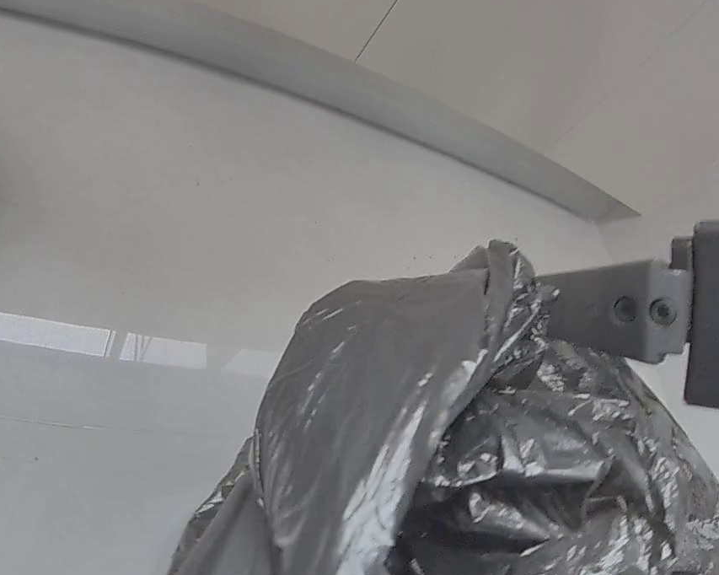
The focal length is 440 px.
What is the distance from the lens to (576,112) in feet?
2.028

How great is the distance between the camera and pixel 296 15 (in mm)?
422

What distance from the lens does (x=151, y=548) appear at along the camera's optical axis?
0.250 metres

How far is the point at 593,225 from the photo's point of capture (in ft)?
3.362

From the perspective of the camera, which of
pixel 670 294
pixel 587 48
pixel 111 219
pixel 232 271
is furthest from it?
pixel 587 48

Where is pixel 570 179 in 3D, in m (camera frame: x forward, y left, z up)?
(0.850, -0.434, 0.211)

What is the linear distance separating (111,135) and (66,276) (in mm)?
170

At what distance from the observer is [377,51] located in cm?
48.3

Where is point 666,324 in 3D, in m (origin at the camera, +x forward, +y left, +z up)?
(0.111, -0.085, -0.011)

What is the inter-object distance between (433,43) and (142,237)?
0.402 meters

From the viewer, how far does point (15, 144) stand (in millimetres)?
313

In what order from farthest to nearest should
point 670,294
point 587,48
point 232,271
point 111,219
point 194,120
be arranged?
point 587,48
point 194,120
point 232,271
point 111,219
point 670,294

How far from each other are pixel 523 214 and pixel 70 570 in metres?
0.830

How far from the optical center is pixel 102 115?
38.4cm

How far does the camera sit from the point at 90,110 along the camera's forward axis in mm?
378

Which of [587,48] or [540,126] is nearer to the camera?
[587,48]

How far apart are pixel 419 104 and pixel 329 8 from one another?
0.783 feet

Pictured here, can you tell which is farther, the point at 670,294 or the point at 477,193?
the point at 477,193

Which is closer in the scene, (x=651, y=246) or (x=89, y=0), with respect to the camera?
(x=89, y=0)

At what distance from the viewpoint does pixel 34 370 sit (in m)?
0.257

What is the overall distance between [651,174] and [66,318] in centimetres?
97.8

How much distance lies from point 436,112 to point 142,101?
433 mm

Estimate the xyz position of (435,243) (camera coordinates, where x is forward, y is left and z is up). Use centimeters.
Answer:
(59.8, -10.4, 5.9)
